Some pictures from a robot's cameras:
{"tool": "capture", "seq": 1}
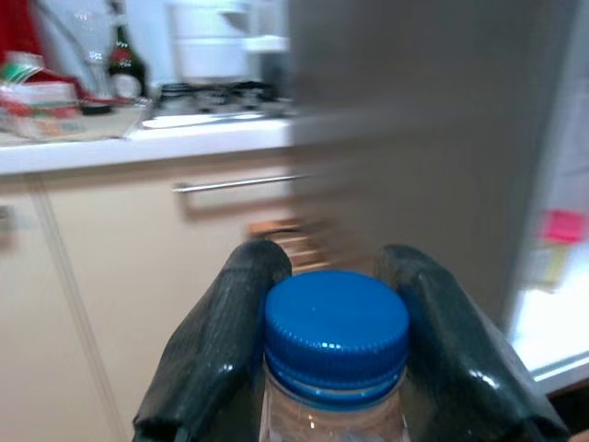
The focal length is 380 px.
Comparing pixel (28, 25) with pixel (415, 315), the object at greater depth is pixel (28, 25).
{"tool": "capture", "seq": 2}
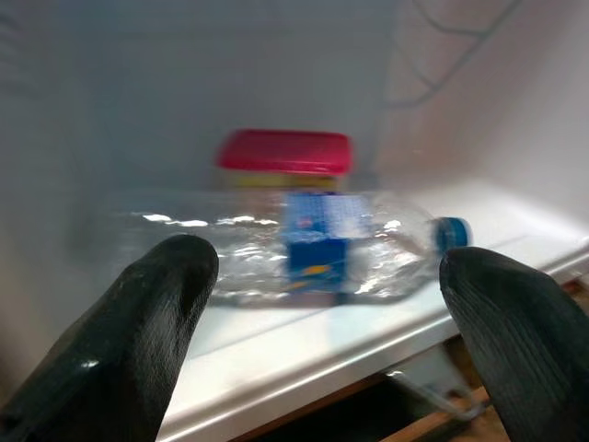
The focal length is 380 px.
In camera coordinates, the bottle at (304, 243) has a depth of 0.192 m.
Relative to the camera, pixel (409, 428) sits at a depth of 0.205 m.
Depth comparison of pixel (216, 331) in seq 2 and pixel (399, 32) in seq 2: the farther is pixel (399, 32) in seq 2.
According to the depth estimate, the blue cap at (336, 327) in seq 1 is 0.066 m from the camera.
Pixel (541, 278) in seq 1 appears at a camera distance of 0.362 m.
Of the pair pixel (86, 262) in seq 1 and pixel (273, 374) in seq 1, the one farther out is pixel (86, 262) in seq 1.
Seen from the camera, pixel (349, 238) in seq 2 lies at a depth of 0.195 m.
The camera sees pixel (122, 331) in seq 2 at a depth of 0.060 m.
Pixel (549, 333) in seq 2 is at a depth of 0.061 m.
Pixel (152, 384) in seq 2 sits 0.067 m from the camera.
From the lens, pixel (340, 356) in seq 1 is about 0.062 m away.
